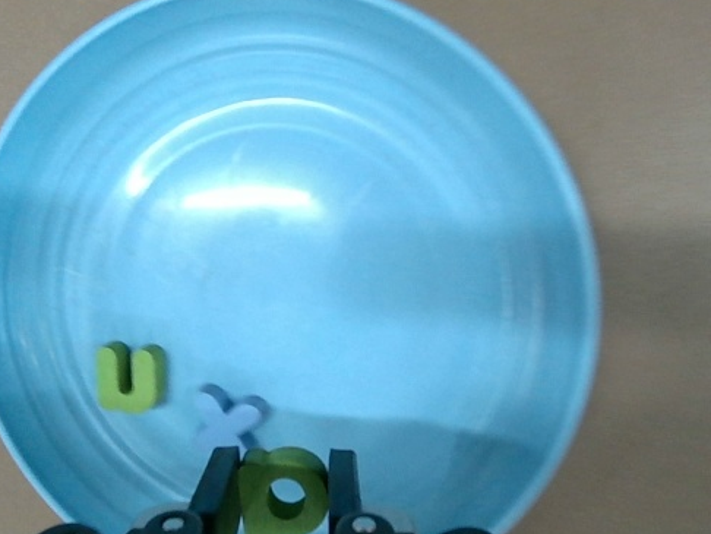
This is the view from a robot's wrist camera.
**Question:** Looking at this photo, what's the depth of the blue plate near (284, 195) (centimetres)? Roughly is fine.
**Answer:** 19cm, roughly.

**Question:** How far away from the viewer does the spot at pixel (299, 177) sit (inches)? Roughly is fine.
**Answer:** Roughly 7in from the viewpoint.

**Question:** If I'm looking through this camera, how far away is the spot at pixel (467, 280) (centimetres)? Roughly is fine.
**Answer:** 19cm, roughly.

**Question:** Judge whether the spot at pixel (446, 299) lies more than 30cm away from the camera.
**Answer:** no

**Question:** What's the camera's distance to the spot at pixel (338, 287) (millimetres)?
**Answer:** Approximately 192mm.

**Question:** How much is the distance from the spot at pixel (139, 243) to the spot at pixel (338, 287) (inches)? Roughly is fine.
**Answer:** About 3in, straight-line.

